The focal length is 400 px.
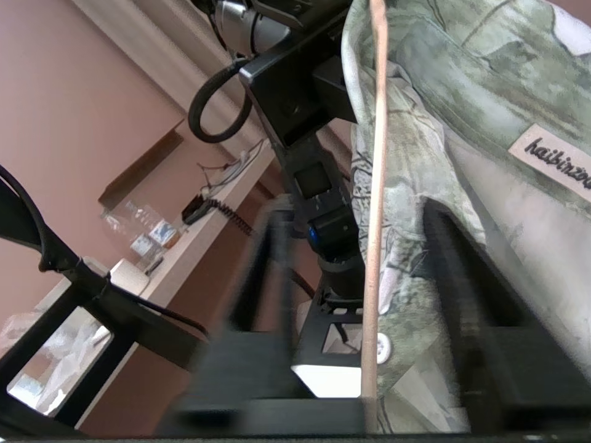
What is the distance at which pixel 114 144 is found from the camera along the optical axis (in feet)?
4.64

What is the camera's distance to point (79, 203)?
1292 millimetres

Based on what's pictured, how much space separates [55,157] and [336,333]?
1.15 m

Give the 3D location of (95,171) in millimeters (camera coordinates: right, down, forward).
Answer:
(-657, -166, 1351)

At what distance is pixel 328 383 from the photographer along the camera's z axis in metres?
0.51

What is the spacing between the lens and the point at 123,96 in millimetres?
1483

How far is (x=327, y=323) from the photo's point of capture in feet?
1.97

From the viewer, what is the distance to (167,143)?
1501 mm

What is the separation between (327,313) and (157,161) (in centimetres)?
107.3

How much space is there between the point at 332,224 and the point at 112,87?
1.28 metres

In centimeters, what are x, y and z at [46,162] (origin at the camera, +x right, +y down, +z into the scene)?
(-77.2, -18.3, 128.0)

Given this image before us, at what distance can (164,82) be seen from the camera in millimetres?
1554

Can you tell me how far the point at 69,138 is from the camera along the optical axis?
4.389 ft

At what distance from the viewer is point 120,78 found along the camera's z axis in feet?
4.92

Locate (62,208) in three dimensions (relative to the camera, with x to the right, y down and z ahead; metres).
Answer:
(-0.714, -0.041, 1.263)
